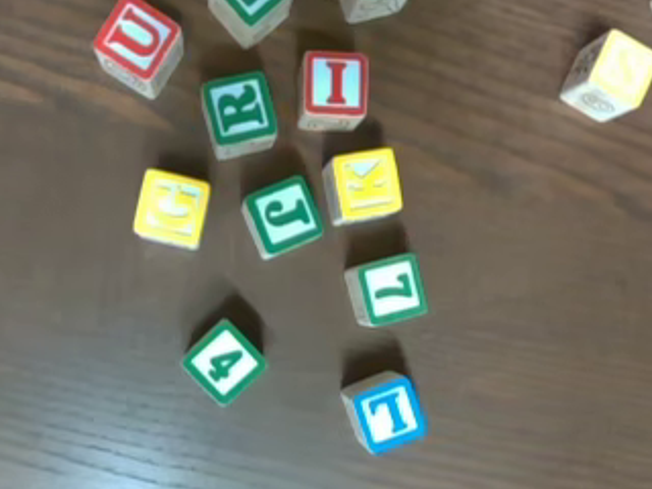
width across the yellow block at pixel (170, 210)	30 mm
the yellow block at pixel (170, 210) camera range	304 mm
